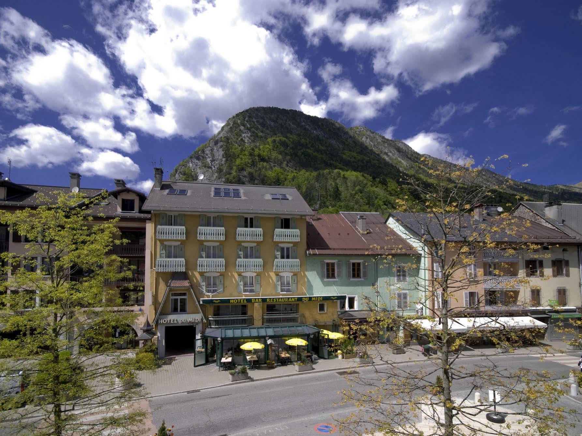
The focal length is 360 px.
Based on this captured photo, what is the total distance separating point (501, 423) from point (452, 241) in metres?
10.3

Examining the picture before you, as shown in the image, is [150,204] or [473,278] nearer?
[473,278]

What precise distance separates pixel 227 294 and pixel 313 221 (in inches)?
456

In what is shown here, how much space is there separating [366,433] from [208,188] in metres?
27.4

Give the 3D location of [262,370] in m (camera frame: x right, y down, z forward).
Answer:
(-1.97, 10.59, 24.85)

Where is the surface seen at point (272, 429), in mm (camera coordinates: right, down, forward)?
(-825, 9226, 15634)

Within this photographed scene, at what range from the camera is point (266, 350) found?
25.8m

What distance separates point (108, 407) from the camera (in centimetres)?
1001

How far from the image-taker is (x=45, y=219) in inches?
410

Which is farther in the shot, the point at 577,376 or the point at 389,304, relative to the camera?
the point at 389,304

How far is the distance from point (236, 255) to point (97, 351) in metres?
19.6

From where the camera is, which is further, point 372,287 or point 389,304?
point 389,304

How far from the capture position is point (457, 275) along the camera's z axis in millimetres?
30516

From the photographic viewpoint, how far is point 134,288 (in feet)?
98.2

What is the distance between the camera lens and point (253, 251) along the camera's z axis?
30.2 metres

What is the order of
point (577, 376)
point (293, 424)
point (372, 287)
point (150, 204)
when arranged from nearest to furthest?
point (372, 287) < point (293, 424) < point (577, 376) < point (150, 204)

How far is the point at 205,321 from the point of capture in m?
28.3

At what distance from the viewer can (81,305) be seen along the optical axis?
36.5ft

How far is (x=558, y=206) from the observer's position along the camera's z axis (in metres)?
39.7

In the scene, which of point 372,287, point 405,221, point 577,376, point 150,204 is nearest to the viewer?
point 372,287

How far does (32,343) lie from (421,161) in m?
11.4

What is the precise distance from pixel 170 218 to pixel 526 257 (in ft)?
103

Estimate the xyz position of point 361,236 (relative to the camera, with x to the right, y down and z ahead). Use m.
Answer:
(6.81, 1.78, 34.69)
